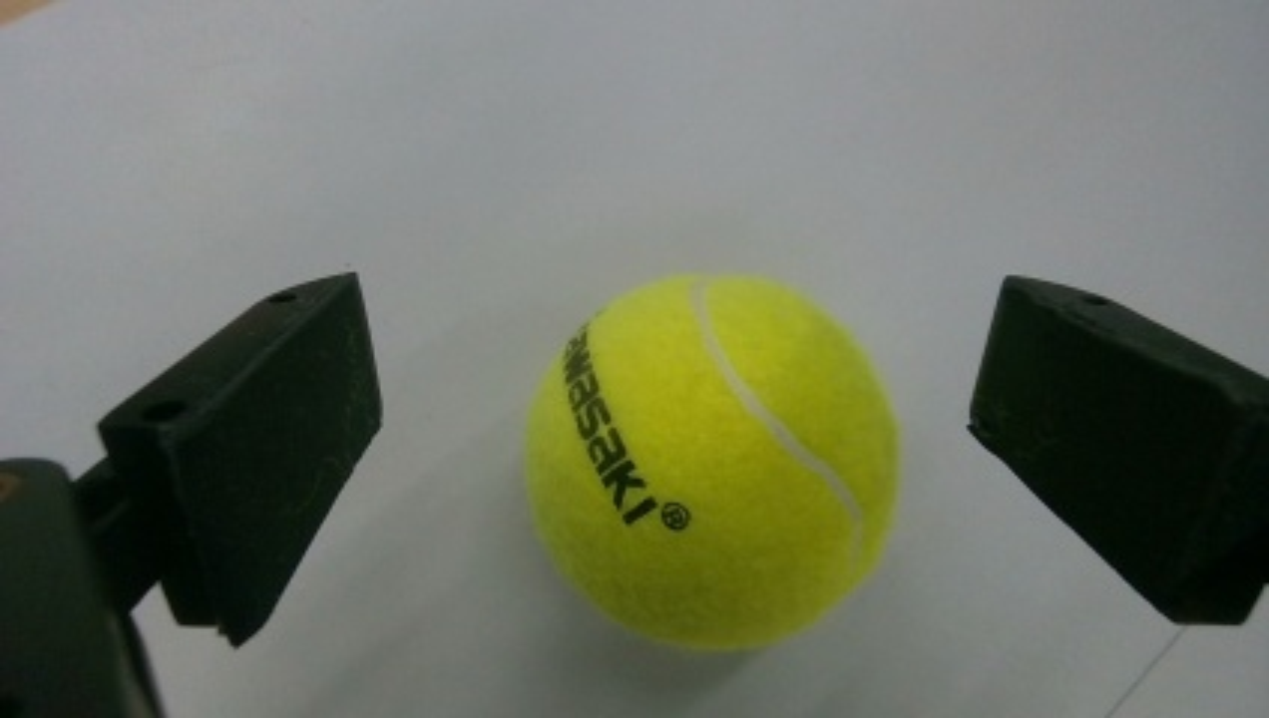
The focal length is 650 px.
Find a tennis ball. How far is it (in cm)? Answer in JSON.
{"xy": [710, 462], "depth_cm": 8.8}
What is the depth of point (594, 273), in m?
0.161
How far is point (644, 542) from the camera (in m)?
0.090
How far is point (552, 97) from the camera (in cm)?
17.4
